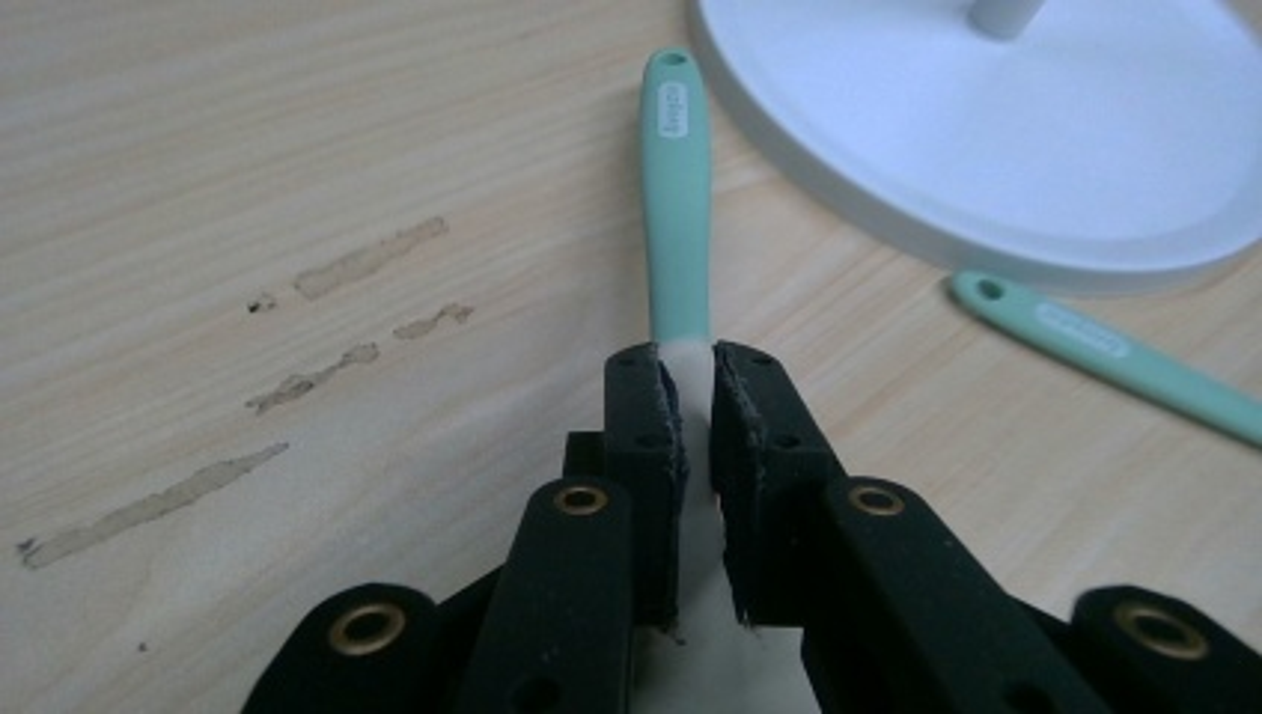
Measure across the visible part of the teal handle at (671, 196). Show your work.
Physical size ≈ 1.3 cm
Endpoints: (644, 196), (709, 196)
Size in the image = 709 − 644 = 65 px
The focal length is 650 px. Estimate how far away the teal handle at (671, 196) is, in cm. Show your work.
Depth = focal length × physical size / size in the image = 650 × 1.3 / 65 = 13.0 cm
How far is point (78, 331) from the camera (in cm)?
14.0
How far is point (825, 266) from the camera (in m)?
0.175
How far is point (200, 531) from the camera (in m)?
0.124
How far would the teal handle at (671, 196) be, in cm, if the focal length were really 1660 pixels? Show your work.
Depth = focal length × physical size / size in the image = 1660 × 1.3 / 65 = 33.2 cm
